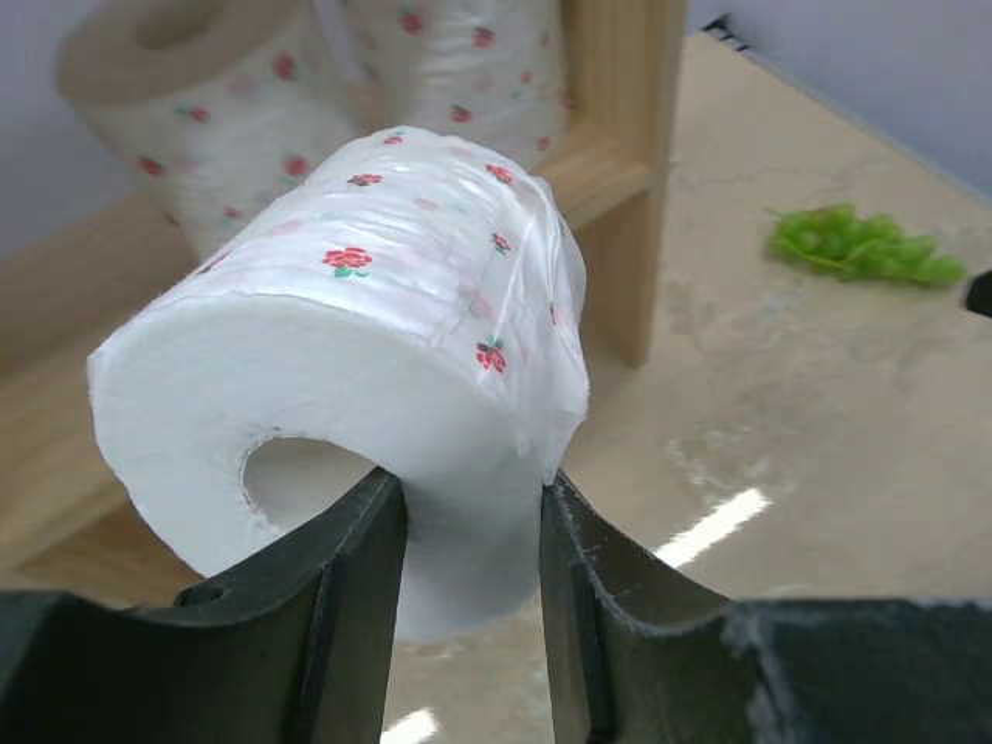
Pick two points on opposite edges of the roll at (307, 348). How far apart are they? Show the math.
Real size ≈ 9.3 cm
Opposite edges: (155, 299), (571, 434)
Apparent size = sqrt((571 - 155)^2 + (434 - 299)^2) = 437 px
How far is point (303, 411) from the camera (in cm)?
11.8
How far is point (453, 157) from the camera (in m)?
0.16
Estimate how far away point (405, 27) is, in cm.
25.8
